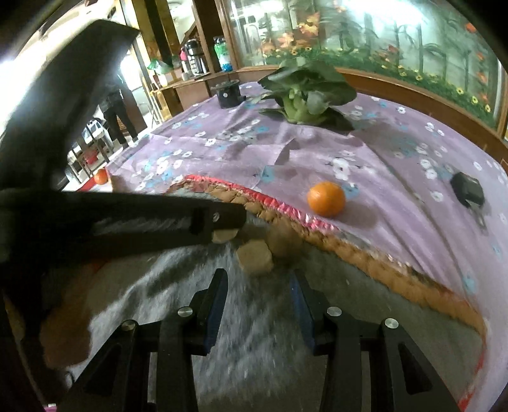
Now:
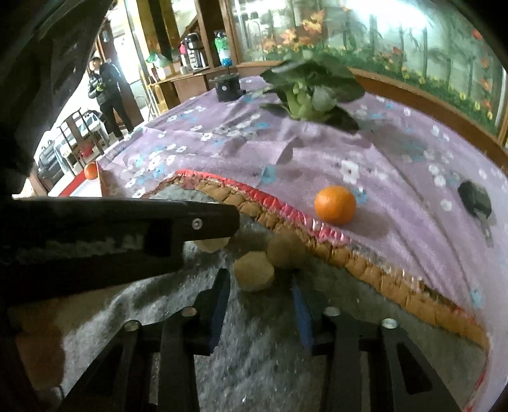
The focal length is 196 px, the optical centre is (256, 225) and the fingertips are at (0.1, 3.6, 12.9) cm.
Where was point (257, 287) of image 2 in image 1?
[257, 271]
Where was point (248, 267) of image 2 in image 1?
[250, 253]
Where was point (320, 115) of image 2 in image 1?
[314, 118]
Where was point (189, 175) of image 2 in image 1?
[198, 180]
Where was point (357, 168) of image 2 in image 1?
[347, 165]
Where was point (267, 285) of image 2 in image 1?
[266, 271]
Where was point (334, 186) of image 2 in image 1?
[325, 183]
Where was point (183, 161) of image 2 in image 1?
[189, 165]
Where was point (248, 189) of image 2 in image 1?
[251, 192]
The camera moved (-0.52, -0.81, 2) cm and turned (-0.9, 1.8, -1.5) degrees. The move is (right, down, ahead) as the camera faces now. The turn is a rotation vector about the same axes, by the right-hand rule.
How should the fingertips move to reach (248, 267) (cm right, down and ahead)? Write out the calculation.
In image 1: (250, 253)
Lens distortion: too large to triangulate
Estimated depth: about 11.8 cm
Right of the camera = (x - centre x) * depth / focal length = (248 - 256) * 11.8 / 196 = -0.5 cm
Down from the camera = (y - centre y) * depth / focal length = (267 - 225) * 11.8 / 196 = 2.5 cm
Offset = (right, down, depth) - fingertips = (-0.5, 2.5, 11.8) - (0.1, 3.6, 12.9) = (-0.6, -1.1, -1.1) cm
Between the fingers? maybe
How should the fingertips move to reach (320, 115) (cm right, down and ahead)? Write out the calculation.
In image 1: (314, 118)
Lens distortion: too large to triangulate
Estimated depth: about 23.3 cm
Right of the camera: about 9.0 cm
Down from the camera: about -15.5 cm
Offset = (right, down, depth) - fingertips = (9.0, -15.5, 23.3) - (0.1, 3.6, 12.9) = (8.9, -19.1, 10.4) cm
Between the fingers? no
